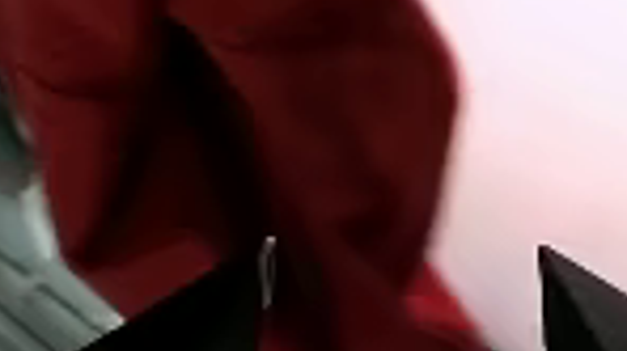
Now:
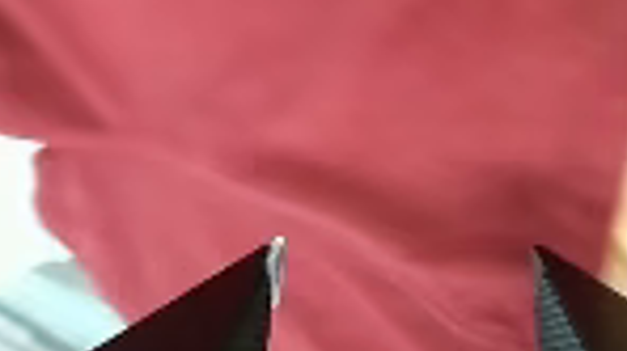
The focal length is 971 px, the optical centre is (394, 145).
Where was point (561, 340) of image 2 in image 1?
on the gripper
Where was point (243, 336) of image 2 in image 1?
on the gripper
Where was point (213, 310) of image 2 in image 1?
on the gripper
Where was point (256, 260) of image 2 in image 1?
on the gripper
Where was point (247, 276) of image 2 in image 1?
on the gripper
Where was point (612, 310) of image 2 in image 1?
on the gripper
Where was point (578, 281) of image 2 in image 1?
on the gripper
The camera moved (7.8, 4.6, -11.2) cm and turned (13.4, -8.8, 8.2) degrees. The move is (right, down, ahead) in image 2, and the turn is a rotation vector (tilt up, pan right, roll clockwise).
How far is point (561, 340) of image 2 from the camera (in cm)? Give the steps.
Same point in image 1: it moves with the camera, so can't triangulate
Depth ~ 14.7 cm
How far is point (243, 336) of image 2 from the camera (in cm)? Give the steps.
Same point in image 1: it moves with the camera, so can't triangulate
Depth ~ 13.6 cm
